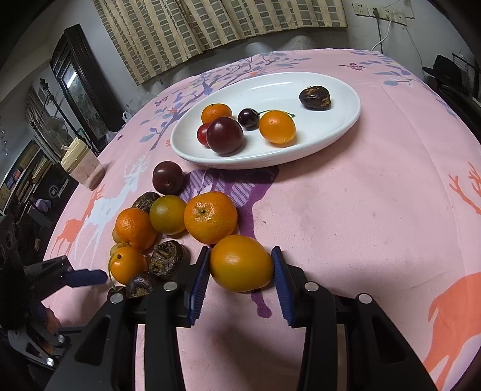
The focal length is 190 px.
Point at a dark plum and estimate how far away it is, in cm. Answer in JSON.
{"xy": [225, 135], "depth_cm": 18.0}
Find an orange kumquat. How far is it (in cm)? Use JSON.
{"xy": [241, 263], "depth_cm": 10.1}
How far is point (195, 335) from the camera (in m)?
0.106
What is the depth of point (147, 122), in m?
0.444
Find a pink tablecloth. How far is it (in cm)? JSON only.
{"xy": [361, 210], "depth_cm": 11.9}
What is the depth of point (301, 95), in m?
0.210
